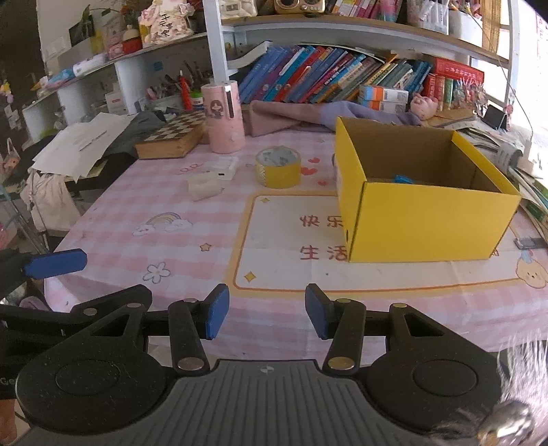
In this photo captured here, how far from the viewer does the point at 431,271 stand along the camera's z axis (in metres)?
0.28

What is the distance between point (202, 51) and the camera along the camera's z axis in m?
0.82

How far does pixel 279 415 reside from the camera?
40 millimetres

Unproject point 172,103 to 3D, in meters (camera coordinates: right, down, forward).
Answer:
(-0.352, -0.473, 0.847)

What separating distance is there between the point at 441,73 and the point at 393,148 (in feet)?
1.73

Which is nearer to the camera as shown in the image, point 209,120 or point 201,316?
point 201,316

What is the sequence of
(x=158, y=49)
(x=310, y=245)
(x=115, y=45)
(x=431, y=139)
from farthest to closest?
1. (x=158, y=49)
2. (x=115, y=45)
3. (x=431, y=139)
4. (x=310, y=245)

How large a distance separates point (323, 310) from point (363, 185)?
176 mm

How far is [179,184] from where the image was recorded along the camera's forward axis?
49.2cm

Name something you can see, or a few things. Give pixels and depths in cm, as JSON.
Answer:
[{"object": "pink cylinder", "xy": [224, 116], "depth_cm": 51.5}, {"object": "open yellow cardboard box", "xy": [425, 213], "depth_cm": 24.1}, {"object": "chess box", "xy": [171, 137], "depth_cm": 57.2}, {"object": "yellow tape roll", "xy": [278, 167], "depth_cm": 42.0}]

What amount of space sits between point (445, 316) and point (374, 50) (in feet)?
2.91

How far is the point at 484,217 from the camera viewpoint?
230 mm

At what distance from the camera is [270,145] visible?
0.59 meters

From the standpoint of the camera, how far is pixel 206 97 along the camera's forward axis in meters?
0.49

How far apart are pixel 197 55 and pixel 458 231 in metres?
1.04

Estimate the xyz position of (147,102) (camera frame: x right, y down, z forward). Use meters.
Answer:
(-0.474, -0.508, 0.866)

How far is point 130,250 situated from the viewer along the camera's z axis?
356mm

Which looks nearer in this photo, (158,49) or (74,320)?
(74,320)
